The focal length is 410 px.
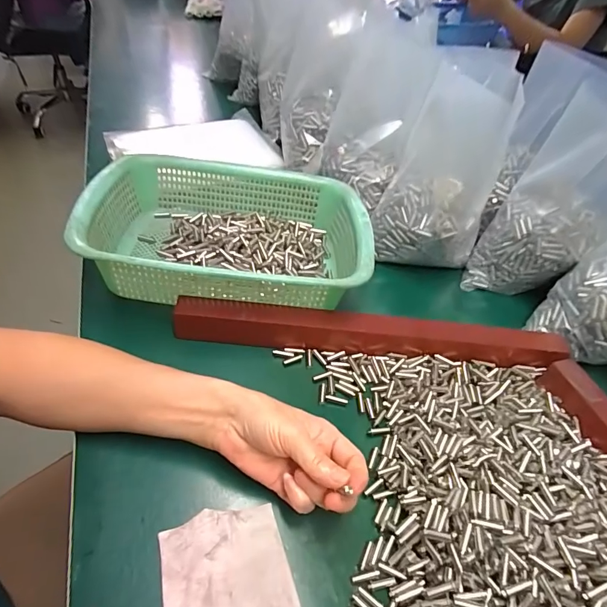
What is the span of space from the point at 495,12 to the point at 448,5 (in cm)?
13.4

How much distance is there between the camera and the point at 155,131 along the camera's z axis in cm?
65.9

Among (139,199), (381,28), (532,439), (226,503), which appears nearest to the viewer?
(226,503)

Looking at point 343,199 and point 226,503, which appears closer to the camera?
point 226,503

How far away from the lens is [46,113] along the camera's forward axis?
7.214ft

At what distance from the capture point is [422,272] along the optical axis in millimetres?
549

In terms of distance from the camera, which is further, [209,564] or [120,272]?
[120,272]

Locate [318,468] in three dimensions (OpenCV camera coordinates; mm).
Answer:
(10, 112, 268)

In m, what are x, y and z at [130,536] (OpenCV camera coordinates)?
(-0.123, 0.166, 0.273)

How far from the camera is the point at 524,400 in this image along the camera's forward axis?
1.304 ft

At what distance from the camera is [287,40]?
0.678 meters

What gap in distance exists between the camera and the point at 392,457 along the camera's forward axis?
34.3cm

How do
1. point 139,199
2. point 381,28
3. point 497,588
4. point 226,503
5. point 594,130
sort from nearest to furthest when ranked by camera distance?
point 497,588 < point 226,503 < point 594,130 < point 139,199 < point 381,28

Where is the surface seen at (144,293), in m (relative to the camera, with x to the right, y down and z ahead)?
(-0.159, -0.009, 0.401)

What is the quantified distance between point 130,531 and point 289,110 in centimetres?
60.8

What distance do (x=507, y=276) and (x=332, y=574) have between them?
39.7 cm

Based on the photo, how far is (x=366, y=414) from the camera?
37.2cm

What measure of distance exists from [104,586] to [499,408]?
35.6 centimetres

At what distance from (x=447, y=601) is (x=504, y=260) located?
0.381 meters

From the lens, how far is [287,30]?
673 mm

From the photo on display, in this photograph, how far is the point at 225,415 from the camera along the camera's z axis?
0.299 m

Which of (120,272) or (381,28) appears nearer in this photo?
(120,272)
